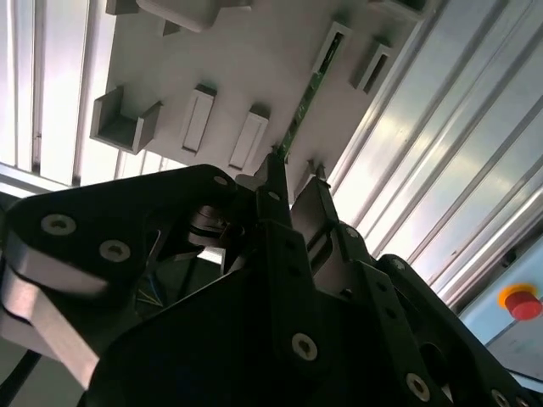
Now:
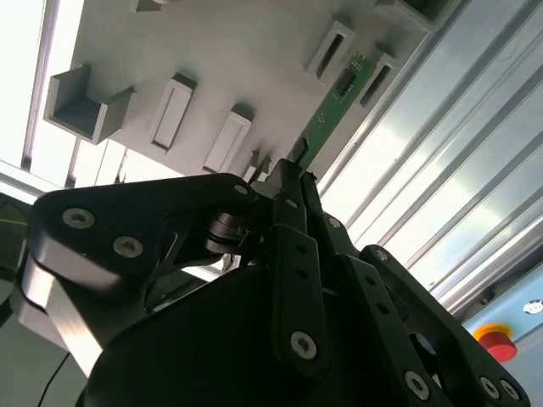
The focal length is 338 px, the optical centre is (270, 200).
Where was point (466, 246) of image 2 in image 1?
[482, 213]
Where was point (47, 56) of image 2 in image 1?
[89, 82]
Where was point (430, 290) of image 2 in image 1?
[452, 259]
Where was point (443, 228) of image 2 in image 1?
[457, 198]
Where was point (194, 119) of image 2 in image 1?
[217, 123]
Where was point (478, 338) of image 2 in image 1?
[503, 301]
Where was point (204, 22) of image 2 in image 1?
[218, 37]
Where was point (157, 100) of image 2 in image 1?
[183, 110]
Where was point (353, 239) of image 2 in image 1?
[373, 217]
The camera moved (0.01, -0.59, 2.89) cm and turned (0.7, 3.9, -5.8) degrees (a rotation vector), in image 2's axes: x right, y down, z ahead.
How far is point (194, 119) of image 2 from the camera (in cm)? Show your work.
Match in image 1: (217, 123)
Lens distortion: small
Without the rotation = (217, 123) rotated by (-0.7, -3.9, 5.8) degrees = (201, 120)
Disparity in x = 201 - 194 = 7 px, too small to triangulate
Depth ≈ 25.7 cm
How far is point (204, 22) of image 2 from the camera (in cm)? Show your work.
Match in image 1: (218, 37)
Lens distortion: small
Without the rotation = (218, 37) rotated by (-0.7, -3.9, 5.8) degrees = (211, 35)
Disparity in y = 35 - 22 = 13 px
Pixels from centre = 35 - 200 = -165 px
Depth = (focal length * move down - pixels from centre * move ahead) / disparity = (338 * (-0.59) - (-165) * 2.89) / 13 = (-199.42 - (-476.85)) / 13 = 277.43 / 13 = 21.3 cm
